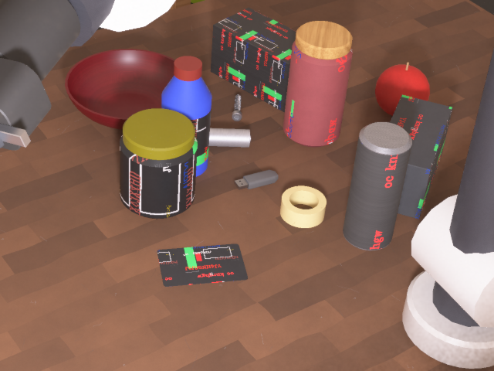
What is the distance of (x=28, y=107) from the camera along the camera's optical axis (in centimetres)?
60.7

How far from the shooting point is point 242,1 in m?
1.502

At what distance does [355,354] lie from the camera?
0.985 metres

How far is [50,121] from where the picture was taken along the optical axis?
1239 millimetres

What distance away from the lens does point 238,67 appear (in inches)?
51.55

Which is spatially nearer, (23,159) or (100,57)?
(23,159)

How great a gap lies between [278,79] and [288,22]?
0.722 feet

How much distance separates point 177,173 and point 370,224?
0.674ft

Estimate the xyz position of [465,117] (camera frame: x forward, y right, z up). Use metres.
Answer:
(1.309, 0.274, 0.085)

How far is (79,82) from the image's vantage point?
126.6cm

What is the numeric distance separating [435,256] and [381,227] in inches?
5.15

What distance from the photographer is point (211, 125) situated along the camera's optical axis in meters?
1.257

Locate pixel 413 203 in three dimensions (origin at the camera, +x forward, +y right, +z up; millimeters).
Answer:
(1136, 181, -20)

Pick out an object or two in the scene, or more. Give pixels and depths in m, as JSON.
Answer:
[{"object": "jar", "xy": [157, 163], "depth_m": 1.065}]

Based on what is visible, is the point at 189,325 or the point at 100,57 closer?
the point at 189,325

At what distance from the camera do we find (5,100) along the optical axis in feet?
1.945

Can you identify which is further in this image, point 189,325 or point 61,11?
point 189,325

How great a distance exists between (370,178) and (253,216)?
0.502 ft
